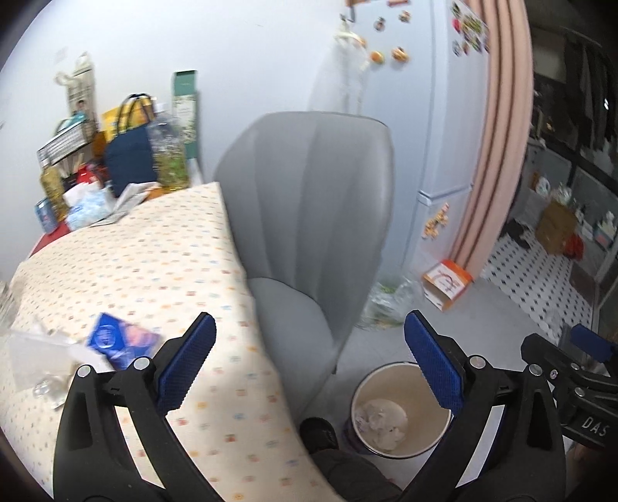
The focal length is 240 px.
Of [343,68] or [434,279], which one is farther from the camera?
[434,279]

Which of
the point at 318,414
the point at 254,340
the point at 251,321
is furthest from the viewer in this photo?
the point at 318,414

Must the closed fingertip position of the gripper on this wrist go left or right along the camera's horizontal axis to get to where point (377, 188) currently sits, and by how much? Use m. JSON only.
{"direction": "right", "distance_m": 0.119}

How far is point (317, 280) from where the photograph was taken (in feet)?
1.965

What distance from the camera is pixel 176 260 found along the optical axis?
12.22 inches

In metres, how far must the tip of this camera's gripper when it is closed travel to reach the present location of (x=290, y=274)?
0.537

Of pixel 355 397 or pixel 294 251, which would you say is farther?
pixel 294 251

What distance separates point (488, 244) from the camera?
3.295ft

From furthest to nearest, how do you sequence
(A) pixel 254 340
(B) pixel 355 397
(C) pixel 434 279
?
(C) pixel 434 279
(B) pixel 355 397
(A) pixel 254 340

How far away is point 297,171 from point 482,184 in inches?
39.45

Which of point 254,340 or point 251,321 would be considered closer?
point 254,340

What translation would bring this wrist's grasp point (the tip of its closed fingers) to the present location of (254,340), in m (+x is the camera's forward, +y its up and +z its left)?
(0.098, -0.061, 0.056)

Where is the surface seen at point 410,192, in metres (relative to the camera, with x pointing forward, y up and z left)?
(0.890, 0.225, -0.413)

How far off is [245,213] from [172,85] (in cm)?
59.9

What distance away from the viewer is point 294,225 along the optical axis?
593mm

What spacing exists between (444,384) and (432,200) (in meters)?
0.909

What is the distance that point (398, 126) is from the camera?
806 mm

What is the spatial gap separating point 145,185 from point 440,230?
118.3 centimetres

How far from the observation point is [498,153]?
781 millimetres

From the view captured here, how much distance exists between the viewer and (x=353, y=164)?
0.439 metres

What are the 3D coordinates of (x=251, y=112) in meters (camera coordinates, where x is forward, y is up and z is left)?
(0.874, 0.573, 0.244)

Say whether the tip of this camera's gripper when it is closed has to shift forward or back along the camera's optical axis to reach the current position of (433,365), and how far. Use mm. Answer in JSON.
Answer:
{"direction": "back", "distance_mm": 54}

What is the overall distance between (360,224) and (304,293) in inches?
12.08

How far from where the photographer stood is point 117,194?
0.500m

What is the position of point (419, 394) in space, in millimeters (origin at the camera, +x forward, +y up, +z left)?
(498, -397, -299)

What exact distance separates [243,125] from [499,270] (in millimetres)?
1811

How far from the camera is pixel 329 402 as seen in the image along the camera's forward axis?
764mm
